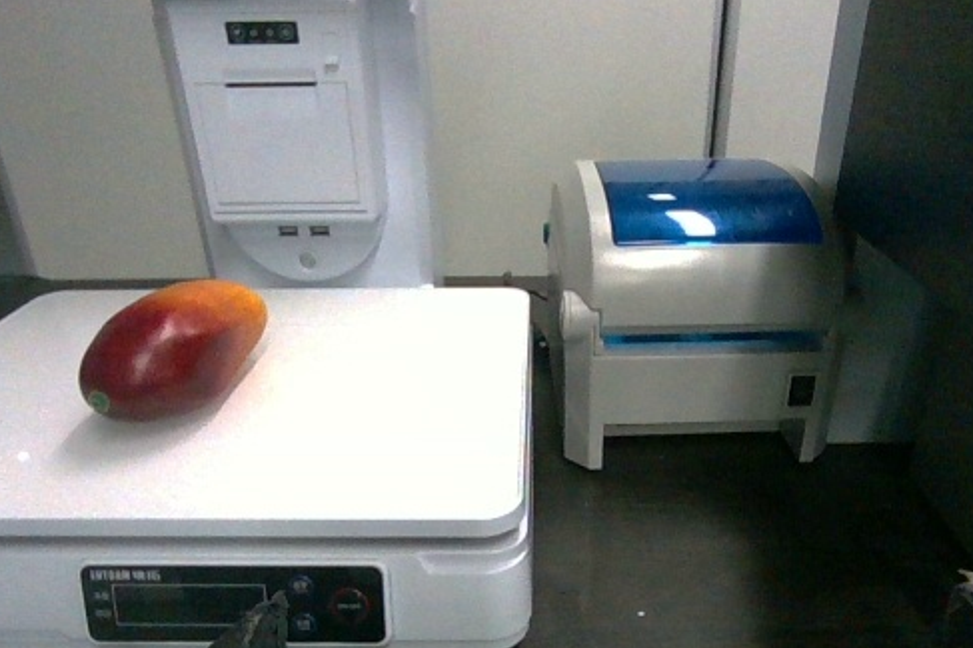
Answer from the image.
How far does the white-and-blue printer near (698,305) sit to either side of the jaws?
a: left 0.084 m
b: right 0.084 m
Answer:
b
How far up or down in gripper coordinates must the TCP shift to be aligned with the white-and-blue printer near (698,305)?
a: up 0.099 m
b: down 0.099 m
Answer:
b
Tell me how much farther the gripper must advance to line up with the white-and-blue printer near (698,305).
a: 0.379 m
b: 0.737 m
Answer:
a
